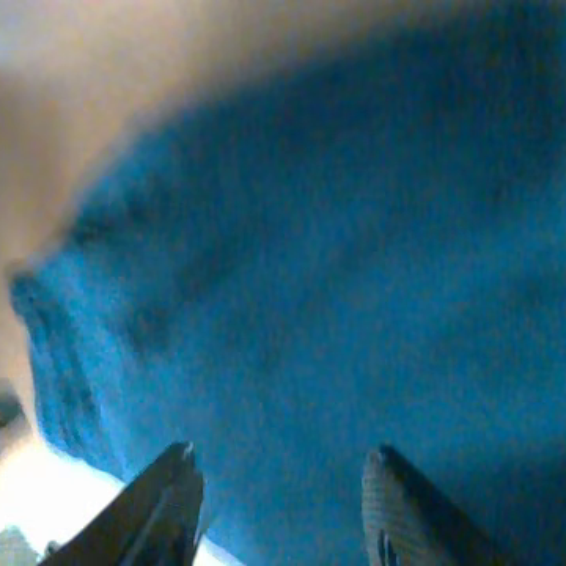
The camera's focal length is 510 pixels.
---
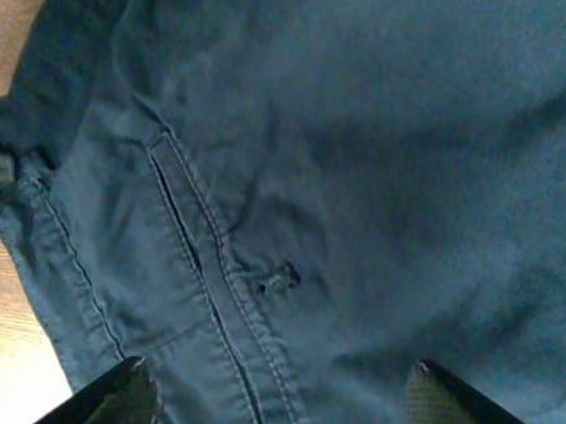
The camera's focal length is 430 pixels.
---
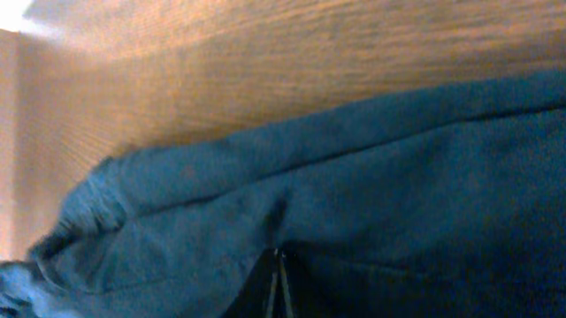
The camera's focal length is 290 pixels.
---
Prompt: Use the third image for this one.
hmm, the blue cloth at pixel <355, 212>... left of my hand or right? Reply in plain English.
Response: It's right for the blue cloth at pixel <355, 212>.

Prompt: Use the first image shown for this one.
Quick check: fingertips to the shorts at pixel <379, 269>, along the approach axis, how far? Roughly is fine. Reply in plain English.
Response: I'd say 14 centimeters.

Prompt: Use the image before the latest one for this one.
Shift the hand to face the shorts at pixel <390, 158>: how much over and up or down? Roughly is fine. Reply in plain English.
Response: Approximately 4 centimeters right and 3 centimeters up.

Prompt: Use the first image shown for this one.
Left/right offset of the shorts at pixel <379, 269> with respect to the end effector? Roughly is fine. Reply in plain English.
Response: Estimate: 4 centimeters right.

